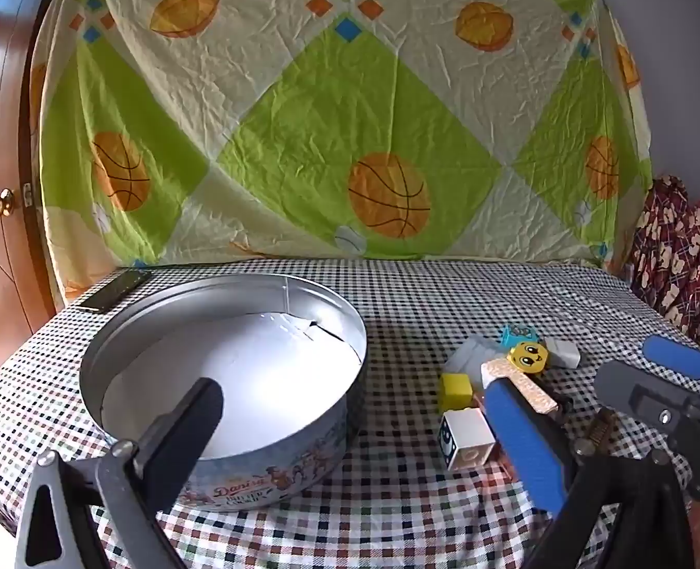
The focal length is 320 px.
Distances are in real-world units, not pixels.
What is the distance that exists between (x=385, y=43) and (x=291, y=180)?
302 mm

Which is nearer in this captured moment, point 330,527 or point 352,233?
point 330,527

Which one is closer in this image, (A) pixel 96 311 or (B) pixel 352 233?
(A) pixel 96 311

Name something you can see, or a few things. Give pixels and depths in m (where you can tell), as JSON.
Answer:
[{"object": "round tin", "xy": [221, 380]}, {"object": "bench", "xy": [413, 298], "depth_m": 0.477}]

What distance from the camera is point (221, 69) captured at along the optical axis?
0.414 meters

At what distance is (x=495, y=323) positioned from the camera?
41.2cm

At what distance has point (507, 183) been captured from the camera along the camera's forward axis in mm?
557

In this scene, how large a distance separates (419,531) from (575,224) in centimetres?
73.0

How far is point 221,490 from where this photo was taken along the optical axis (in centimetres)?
14.9

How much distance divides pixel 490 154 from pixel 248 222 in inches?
18.79

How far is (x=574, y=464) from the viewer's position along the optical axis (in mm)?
56

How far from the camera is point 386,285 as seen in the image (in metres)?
0.518

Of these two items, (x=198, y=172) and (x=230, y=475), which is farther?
(x=198, y=172)

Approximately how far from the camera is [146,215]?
498mm

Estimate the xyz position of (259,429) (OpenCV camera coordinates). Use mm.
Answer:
(-74, 118, 231)

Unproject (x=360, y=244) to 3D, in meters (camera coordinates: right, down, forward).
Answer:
(0.019, -0.076, 0.602)

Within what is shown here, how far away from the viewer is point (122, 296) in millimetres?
439

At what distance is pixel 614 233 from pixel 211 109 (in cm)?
93.7
